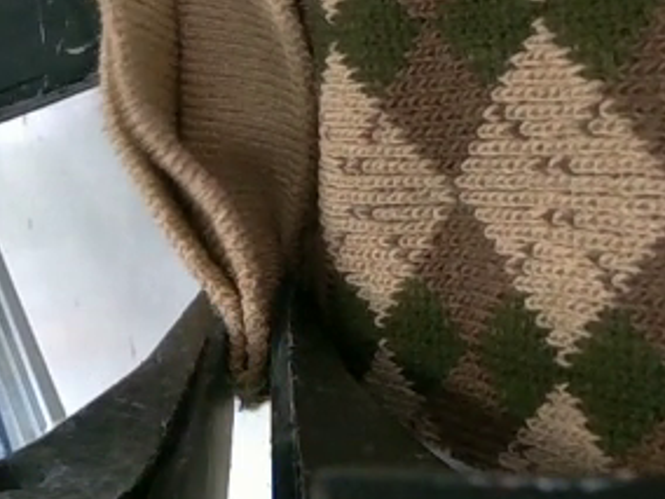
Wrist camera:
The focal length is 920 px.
> what depth is point 361,190 at
11.6cm
> How far does the camera sit from point 609,78?
8.7cm
> Can you tell how far point 228,216 is from the camera?
12.4cm
> Could you figure out which of point 509,420 and point 162,195 is farther away?
Point 162,195
